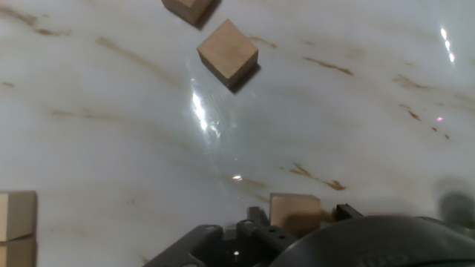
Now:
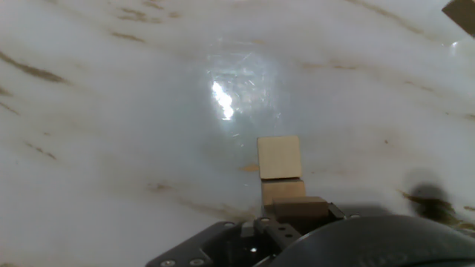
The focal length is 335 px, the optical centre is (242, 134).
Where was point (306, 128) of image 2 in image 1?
[50, 182]
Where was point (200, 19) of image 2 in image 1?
out of view
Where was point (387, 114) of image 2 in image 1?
[136, 171]
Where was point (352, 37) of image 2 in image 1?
[108, 86]
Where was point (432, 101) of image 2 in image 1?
[184, 159]
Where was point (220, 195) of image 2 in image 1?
out of view
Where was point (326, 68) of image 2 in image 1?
[76, 118]
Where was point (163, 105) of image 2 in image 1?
out of view
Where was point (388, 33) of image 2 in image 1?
[145, 84]
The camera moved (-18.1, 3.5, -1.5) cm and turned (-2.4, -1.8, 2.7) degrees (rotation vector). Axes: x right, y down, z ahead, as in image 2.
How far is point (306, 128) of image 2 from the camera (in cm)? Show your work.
In image 1: (50, 182)
Lens distortion: small
Without the rotation = (50, 182) rotated by (2.4, 1.8, -2.7) degrees = (67, 176)
Parallax in x = 67 - 306 = -239 px
Pixels from centre = 67 - 242 = -175 px
Depth = (focal length · move right - pixels from centre · move ahead) / parallax = (335 · (-18.1) - (-175) · (-1.5)) / (-239) = (-6063.5 - 262.5) / (-239) = -6326 / (-239) = 26.5 cm
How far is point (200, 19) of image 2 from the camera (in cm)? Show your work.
In image 1: out of view, so can't triangulate
Depth ≈ 27.1 cm
